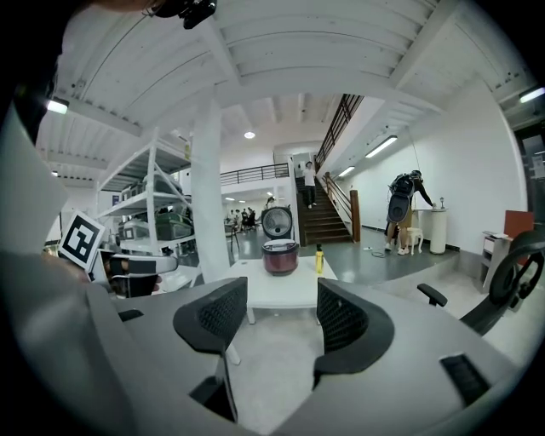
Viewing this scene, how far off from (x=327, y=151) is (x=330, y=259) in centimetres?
422.9

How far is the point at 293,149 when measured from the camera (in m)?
6.299

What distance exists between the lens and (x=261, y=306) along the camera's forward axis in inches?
21.99

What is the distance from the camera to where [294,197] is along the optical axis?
3.038 m

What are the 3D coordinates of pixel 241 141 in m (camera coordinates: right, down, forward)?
(-2.034, -4.059, 6.201)

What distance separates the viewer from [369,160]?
134.91 inches

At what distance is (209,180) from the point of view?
1.180 metres

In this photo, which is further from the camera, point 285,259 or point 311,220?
point 311,220

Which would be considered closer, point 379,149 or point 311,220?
point 379,149

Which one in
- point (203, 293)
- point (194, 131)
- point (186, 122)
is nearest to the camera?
point (203, 293)

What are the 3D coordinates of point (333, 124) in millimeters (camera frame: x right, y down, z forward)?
(1735, -2961, 3421)

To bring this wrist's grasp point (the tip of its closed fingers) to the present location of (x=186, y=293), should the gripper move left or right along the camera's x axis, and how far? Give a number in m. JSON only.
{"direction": "left", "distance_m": 0.047}

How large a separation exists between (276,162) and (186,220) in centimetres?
607.6

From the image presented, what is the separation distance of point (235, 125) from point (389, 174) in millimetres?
6687

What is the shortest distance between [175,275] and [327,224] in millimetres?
3556

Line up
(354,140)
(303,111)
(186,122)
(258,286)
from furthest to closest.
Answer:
1. (303,111)
2. (354,140)
3. (186,122)
4. (258,286)

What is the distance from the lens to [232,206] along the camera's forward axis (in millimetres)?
6691

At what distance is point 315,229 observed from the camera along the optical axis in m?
3.502

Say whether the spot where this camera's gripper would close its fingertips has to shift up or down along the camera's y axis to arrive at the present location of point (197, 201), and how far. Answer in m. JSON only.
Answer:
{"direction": "up", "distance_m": 0.209}

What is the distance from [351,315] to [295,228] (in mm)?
3081

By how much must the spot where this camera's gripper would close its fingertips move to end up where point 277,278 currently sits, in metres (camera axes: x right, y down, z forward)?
(-0.006, 0.348, 0.691)

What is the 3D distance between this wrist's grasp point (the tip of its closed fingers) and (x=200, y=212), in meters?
1.304

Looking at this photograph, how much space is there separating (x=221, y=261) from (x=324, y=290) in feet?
4.664

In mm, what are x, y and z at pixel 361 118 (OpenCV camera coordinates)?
(1584, -1896, 1861)

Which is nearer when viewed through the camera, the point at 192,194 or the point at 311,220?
the point at 192,194

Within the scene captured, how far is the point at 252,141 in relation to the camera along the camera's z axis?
617.8cm

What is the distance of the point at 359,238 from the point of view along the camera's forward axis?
2864 millimetres
